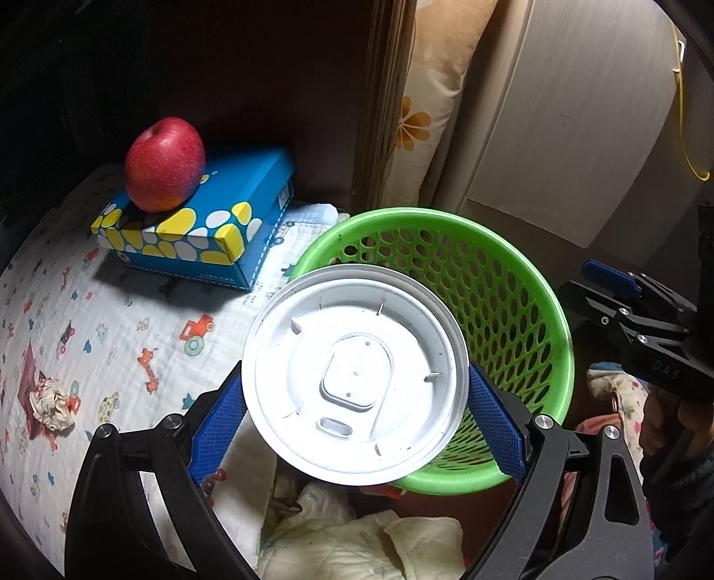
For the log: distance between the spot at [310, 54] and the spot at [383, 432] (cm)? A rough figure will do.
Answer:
31 cm
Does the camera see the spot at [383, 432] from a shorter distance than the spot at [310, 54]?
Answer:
Yes
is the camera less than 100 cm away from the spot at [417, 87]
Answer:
Yes
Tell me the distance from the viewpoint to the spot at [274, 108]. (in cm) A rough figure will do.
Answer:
25 cm
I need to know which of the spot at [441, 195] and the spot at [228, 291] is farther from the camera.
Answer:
The spot at [441, 195]
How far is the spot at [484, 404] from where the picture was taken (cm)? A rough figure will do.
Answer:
9 cm
